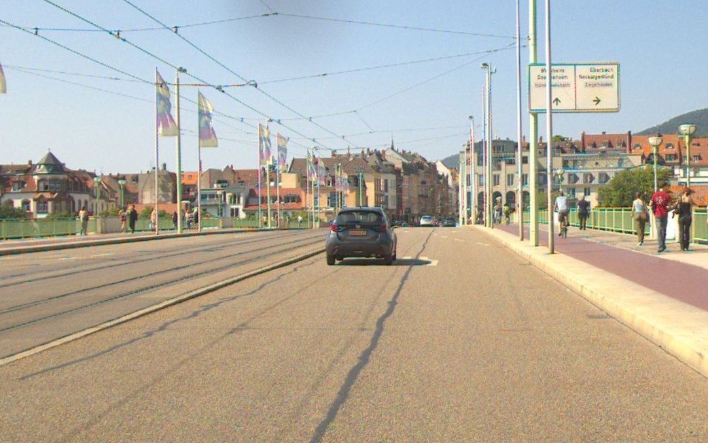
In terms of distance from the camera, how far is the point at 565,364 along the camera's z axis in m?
10.3

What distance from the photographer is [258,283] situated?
67.8 feet

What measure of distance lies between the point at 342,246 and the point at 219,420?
20.6 metres

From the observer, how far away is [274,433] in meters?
7.35

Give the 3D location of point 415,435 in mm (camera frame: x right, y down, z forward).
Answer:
(404, 1330, 7198)

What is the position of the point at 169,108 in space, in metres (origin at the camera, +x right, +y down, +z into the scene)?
(-11.46, -6.75, 70.33)

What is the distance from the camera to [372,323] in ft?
45.6

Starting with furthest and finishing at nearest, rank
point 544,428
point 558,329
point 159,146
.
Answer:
1. point 159,146
2. point 558,329
3. point 544,428

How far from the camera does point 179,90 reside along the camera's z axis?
2996 inches

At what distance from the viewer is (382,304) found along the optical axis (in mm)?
16386

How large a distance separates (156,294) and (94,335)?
5234mm

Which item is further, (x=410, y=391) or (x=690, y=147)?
(x=690, y=147)

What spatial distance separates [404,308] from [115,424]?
8324mm

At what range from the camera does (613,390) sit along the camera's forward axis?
891 cm

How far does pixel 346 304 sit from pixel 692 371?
7341 mm

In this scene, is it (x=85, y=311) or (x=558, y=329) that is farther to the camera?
(x=85, y=311)

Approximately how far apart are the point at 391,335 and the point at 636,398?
15.1 feet

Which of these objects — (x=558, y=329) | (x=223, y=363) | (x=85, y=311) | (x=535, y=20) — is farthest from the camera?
(x=535, y=20)

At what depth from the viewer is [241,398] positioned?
8.63m

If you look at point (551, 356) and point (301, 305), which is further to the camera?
point (301, 305)

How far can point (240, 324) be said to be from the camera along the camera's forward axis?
13.9 meters

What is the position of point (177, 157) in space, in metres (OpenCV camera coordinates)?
(-11.83, -4.14, 76.03)

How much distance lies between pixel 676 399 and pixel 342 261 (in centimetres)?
2020
